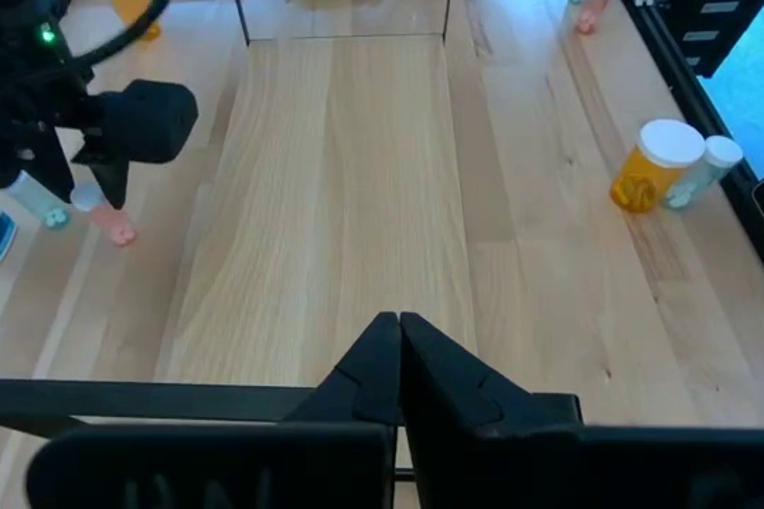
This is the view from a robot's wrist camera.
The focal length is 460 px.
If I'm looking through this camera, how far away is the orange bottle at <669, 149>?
0.339m
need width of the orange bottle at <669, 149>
0.041m
